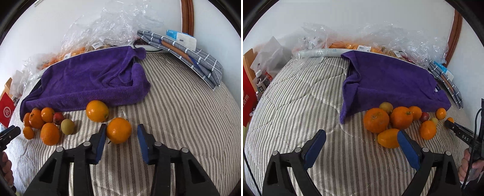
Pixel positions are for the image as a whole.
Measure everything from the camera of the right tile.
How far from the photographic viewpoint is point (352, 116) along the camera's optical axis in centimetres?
16.2

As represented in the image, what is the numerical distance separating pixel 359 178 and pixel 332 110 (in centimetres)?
12.4

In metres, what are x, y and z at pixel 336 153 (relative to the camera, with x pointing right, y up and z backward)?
(-0.037, -0.070, -0.118)

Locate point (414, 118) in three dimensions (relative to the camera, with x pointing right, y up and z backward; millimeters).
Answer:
(105, -28, -162)

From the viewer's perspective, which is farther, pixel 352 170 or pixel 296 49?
pixel 296 49

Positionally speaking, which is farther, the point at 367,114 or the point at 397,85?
the point at 397,85

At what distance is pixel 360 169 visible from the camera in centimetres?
10.6

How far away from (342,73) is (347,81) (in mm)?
107

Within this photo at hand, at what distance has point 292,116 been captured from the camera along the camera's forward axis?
0.449 ft

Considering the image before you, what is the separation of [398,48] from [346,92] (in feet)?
1.21

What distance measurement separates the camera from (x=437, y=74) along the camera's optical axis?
1.093 feet

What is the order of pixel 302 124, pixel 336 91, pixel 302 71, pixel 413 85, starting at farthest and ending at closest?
pixel 413 85, pixel 302 71, pixel 336 91, pixel 302 124

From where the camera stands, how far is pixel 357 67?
0.795 feet

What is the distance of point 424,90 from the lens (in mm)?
249

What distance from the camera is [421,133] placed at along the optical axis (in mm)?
151

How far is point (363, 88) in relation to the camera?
0.16 m

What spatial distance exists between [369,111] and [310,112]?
10.7 cm

